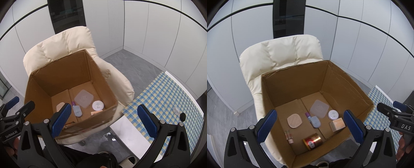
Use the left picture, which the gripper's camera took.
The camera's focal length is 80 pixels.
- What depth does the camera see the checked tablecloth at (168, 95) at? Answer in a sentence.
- The camera is separated from the checked tablecloth at (168, 95) by 338 millimetres.
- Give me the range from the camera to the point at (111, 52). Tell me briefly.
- The point at (111, 52) sits 1370 millimetres from the camera.
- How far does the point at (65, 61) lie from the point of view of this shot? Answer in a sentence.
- The camera is separated from the point at (65, 61) by 321 millimetres.
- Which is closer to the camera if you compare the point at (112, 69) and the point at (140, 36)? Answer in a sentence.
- Out of the point at (112, 69) and the point at (140, 36), closest to the camera is the point at (112, 69).
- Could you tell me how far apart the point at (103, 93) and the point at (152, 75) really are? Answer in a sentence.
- Between the point at (103, 93) and the point at (152, 75), the distance is 1029 millimetres.
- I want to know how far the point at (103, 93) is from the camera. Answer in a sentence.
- As far as I can tell, the point at (103, 93) is 336 millimetres from the camera.
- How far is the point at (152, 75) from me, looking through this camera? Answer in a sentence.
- Relative to the camera, the point at (152, 75) sits at a depth of 1042 millimetres.
